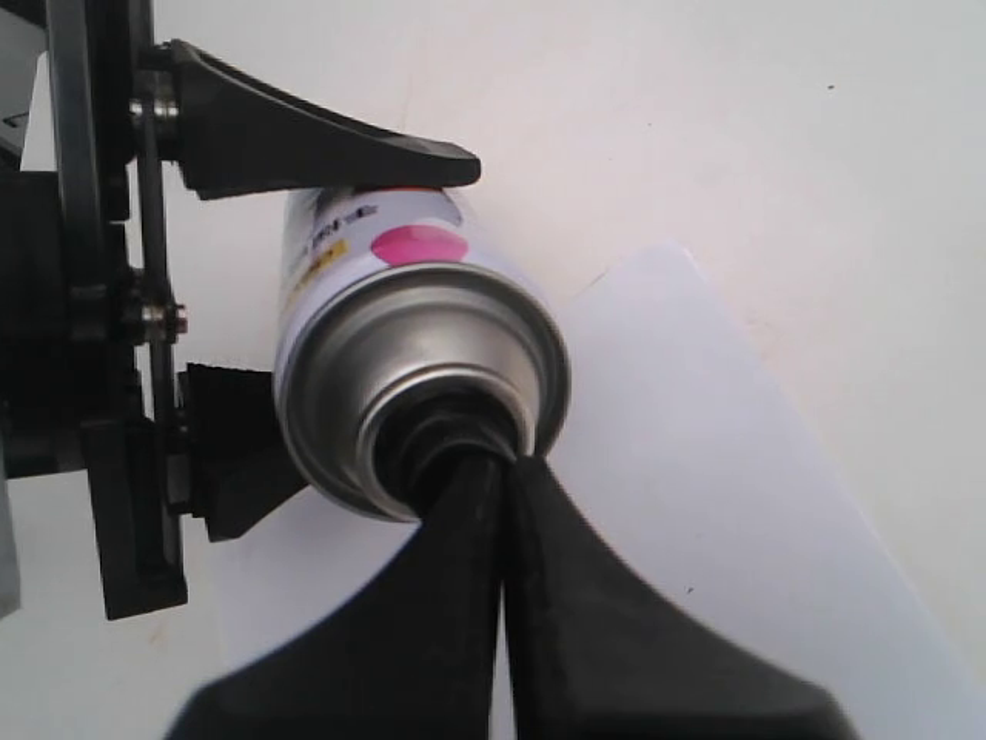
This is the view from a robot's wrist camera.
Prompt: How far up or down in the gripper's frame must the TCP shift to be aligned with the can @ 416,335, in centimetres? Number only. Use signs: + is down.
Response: -2.8

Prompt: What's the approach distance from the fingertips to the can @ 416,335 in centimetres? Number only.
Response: 2.6

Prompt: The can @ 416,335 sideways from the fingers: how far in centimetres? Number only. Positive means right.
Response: -1.5

